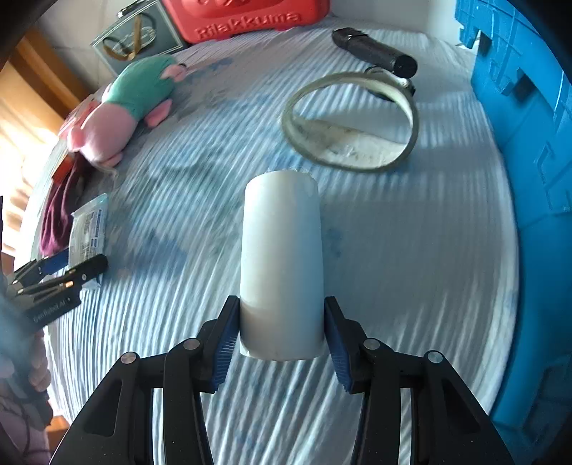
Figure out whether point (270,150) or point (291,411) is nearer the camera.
point (291,411)
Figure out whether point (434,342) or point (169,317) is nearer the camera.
point (434,342)
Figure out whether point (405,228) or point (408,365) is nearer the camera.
point (408,365)
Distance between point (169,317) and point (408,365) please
0.159 metres
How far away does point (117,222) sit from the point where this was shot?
0.188 metres
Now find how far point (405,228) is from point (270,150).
0.125 metres
